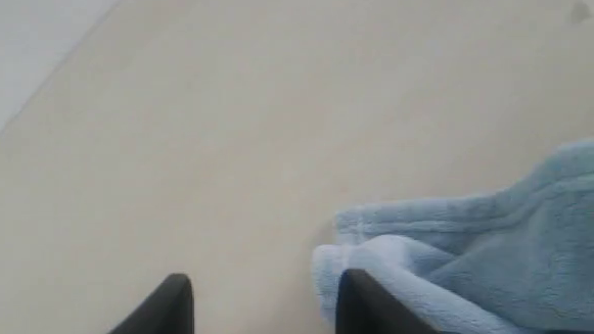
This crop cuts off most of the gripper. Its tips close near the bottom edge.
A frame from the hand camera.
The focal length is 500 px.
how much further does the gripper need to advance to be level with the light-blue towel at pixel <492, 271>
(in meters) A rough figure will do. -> 0.13 meters
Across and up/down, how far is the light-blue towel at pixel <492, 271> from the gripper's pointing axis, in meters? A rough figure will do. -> 0.12 meters to the right, 0.06 meters down
